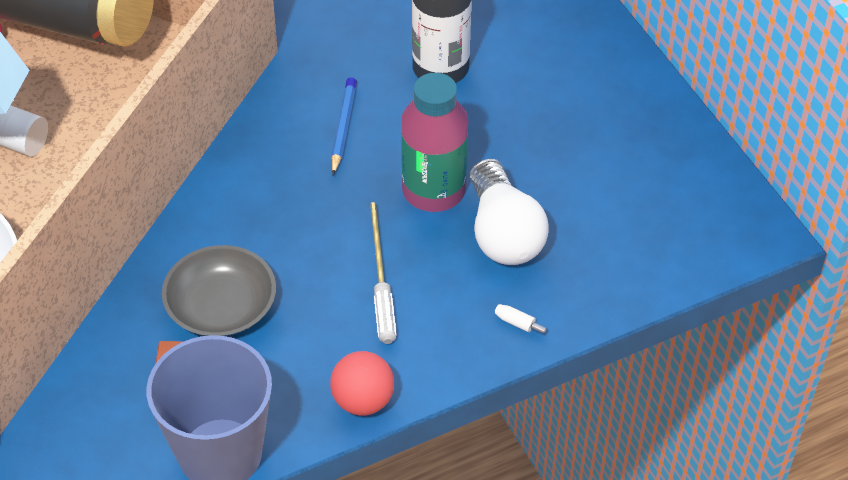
- I need the actual distance from the cylinder at column 23, row 131 to the bottle at column 434, row 145, not the on-screen one.
(a) 0.21 metres
(b) 0.31 metres
- b
- I need the actual distance from the screwdriver at column 382, row 292 to the ball at column 362, row 383, not the on-screen one.
(a) 0.78 metres
(b) 0.39 metres
(c) 0.10 metres
(d) 0.20 metres
- c
- I need the actual distance from the point at column 642, row 355 to the point at column 415, row 453, not the on-screen one.
(a) 0.75 metres
(b) 0.53 metres
- b
- I need the actual distance from the point at column 2, row 315 to the point at column 13, row 210, not the on-screen one.
(a) 0.19 metres
(b) 0.12 metres
- a
- I need the actual distance from the point at column 260, row 385 to the point at column 150, row 89, not the on-screen one.
(a) 0.13 metres
(b) 0.23 metres
(c) 0.70 metres
(d) 0.40 metres
- b
